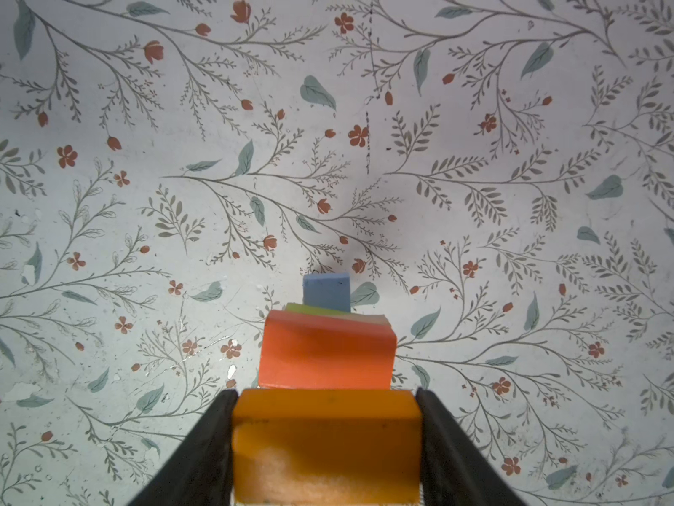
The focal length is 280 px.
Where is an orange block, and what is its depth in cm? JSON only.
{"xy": [320, 352], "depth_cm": 12.4}
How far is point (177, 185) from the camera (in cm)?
23.1
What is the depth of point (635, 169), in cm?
24.0
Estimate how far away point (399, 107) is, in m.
0.230
